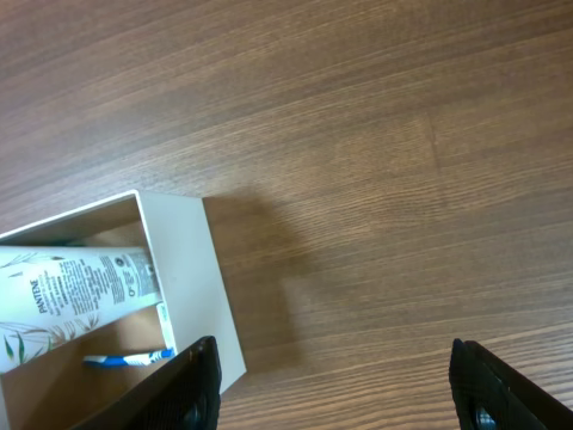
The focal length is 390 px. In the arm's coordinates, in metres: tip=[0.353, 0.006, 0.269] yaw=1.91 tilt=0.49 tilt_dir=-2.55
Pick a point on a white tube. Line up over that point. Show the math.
White tube: pixel (47, 293)
Going straight down, the gripper lands at: (383, 262)
Error right in the image: about -0.203 m
Error up in the image: about -0.010 m
Image right, in the arm's axes = (cos(yaw), sin(yaw)) = (cos(1.91), sin(1.91)) = (-0.333, 0.943)
Image up, in the arm's axes = (-sin(yaw), cos(yaw)) = (-0.943, -0.333)
Move = error right * image right + error up * image up = -0.203 * (-0.333, 0.943) + (-0.010) * (-0.943, -0.333) = (0.077, -0.188) m
Target = tip + move = (0.353, 0.006) + (0.077, -0.188) = (0.430, -0.182) m
Distance to move = sqrt(0.077^2 + (-0.188)^2) = 0.203 m
Lined up already (within 0.02 m)? 0.203 >= 0.02, so no
